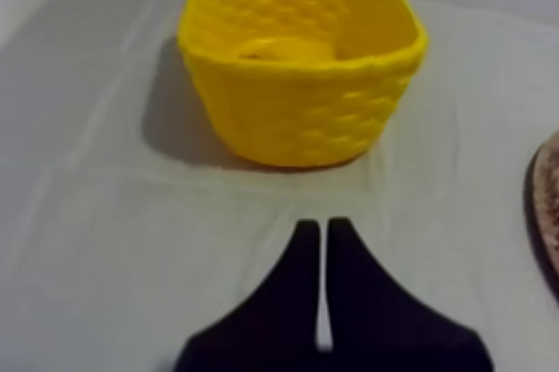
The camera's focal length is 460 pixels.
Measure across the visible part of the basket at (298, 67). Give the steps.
Real size ≈ 17.7 cm
Edges: (177, 43), (415, 72)
Apparent size = √((415 − 177)² + (72 − 43)²) = 240 px
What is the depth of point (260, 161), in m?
0.377
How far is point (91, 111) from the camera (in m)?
0.426
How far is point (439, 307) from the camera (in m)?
0.303
